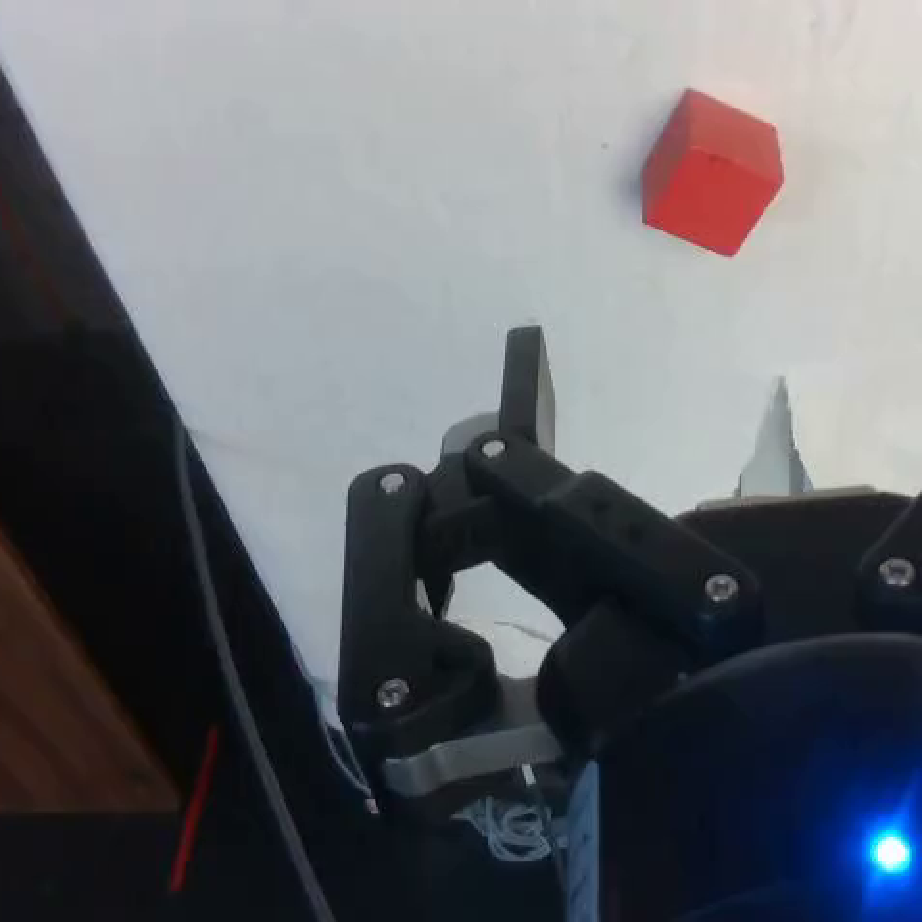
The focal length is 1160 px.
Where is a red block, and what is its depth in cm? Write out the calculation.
Position in the image: (711, 171)
Edge pixels: (683, 239), (741, 112)
Size in pixels = √((741 − 683)² + (239 − 112)²) = 140 px
Actual size ≈ 6.6 cm
Distance from the camera = focal length × actual size ÷ size in pixels = 1160 × 6.6 ÷ 140 = 54.7 cm
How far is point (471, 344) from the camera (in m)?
0.675
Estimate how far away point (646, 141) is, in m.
0.578
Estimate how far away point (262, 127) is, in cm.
58.0
